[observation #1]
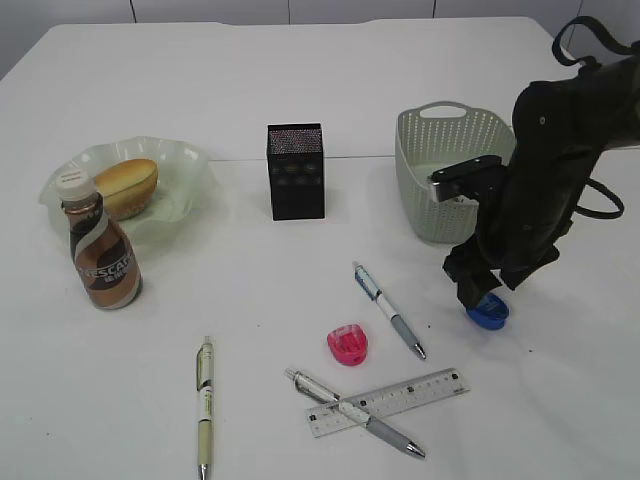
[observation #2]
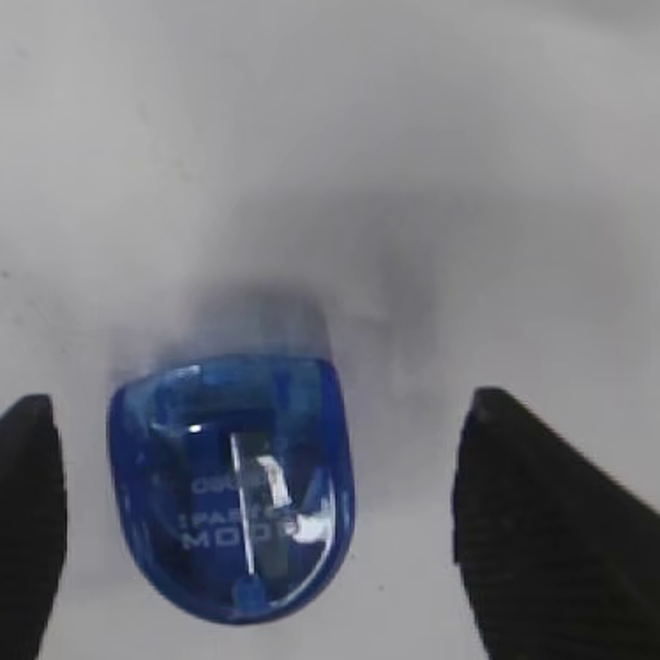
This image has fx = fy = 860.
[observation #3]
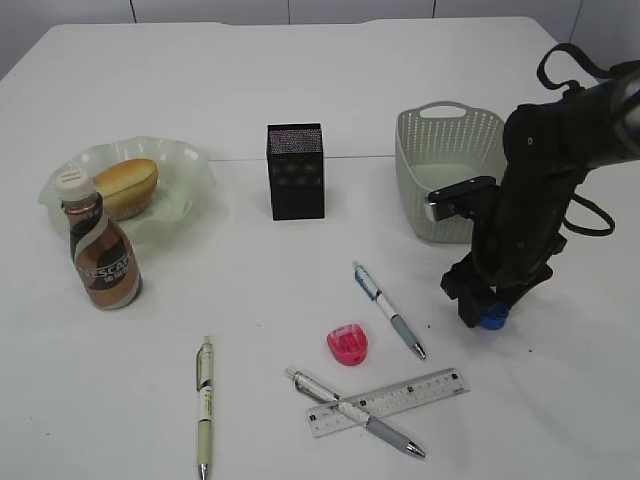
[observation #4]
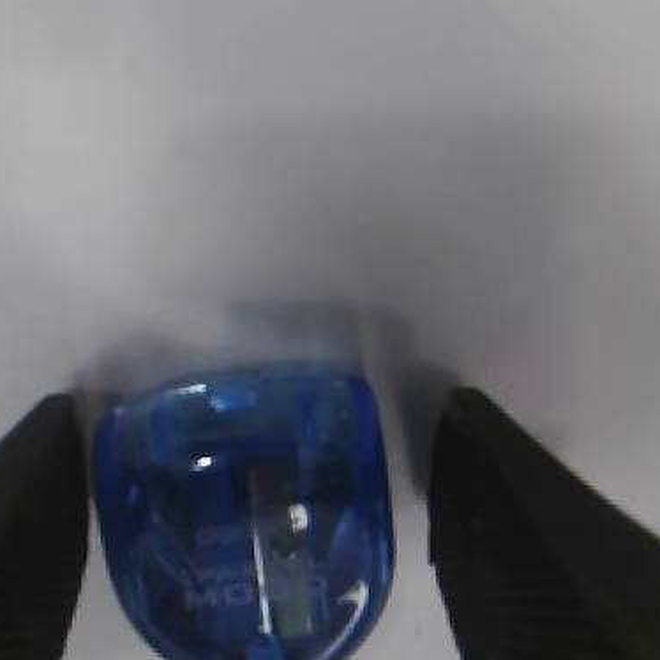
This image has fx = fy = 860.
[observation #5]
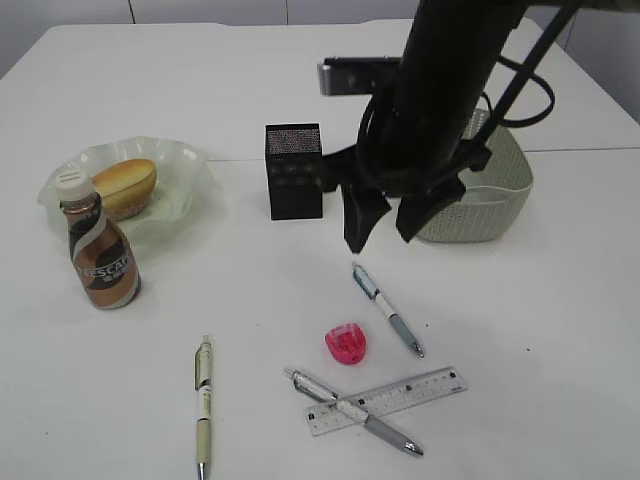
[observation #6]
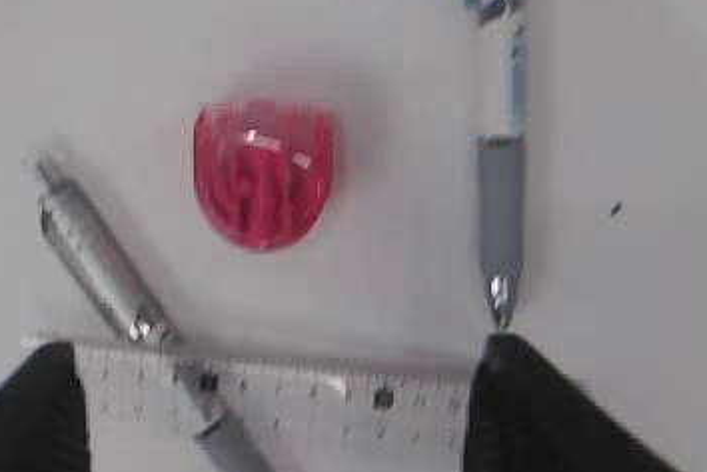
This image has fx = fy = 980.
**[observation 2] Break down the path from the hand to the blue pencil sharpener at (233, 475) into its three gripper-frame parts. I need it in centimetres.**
Left 0.3 cm, down 1.2 cm and forward 0.2 cm.

